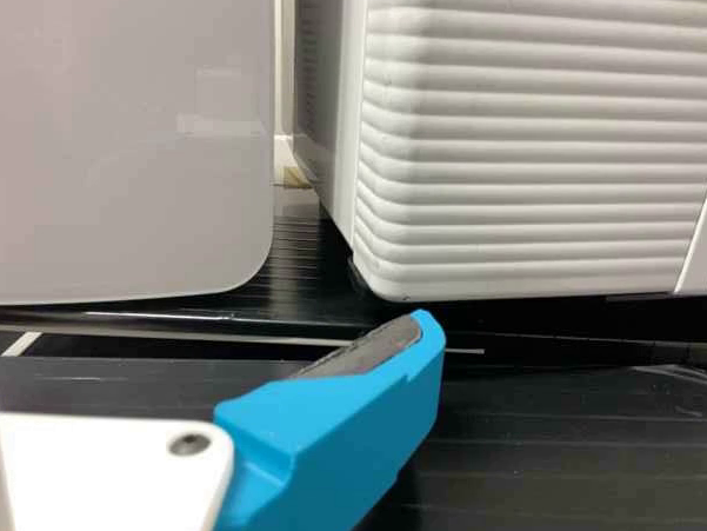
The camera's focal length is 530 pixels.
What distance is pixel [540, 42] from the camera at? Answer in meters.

It's about 0.203 meters away.

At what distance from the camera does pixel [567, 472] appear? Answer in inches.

8.2 inches from the camera.

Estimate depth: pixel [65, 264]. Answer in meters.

I'd estimate 0.264 meters.

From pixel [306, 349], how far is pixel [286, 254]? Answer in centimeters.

Roughly 9.4 centimeters in a straight line.

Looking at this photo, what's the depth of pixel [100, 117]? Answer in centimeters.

Its depth is about 23.6 centimeters.

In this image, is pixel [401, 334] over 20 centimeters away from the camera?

No

